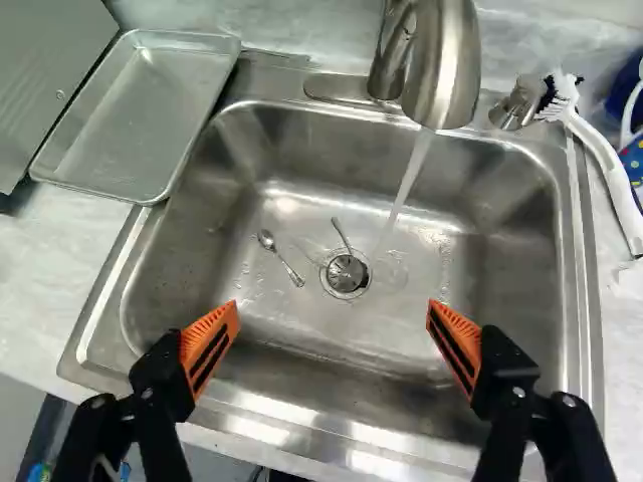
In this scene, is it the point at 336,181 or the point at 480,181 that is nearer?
the point at 480,181

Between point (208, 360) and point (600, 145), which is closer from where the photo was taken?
point (208, 360)

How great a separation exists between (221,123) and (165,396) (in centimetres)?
40.9

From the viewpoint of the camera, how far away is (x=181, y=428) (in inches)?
10.26

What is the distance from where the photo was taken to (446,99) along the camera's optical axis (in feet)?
0.507

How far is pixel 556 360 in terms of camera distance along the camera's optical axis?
272 mm

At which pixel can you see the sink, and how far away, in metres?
[522,252], 0.366 metres

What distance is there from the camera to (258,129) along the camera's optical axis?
43.1 cm

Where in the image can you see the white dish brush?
(603, 162)

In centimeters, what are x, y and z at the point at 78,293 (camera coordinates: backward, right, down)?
(-30.2, -32.8, 5.6)

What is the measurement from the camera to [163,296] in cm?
35.3

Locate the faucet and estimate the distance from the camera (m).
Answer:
[442,60], 0.149 m

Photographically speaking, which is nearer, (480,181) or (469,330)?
(469,330)

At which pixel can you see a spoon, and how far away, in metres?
[266,240], 0.529 metres

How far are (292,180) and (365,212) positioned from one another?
176 millimetres

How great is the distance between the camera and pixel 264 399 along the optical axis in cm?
26.6

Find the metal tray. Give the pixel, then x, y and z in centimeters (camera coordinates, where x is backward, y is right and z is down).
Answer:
(126, 125), at (-38.5, -33.9, -20.8)

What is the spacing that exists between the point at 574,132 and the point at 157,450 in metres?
0.549

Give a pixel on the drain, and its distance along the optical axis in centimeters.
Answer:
[347, 274], 52.2 centimeters

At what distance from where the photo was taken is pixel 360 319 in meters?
0.491

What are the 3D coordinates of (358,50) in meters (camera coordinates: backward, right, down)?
(-0.396, 0.046, -0.337)

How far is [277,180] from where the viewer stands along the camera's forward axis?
53.3 cm

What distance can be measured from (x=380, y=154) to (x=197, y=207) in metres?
0.325
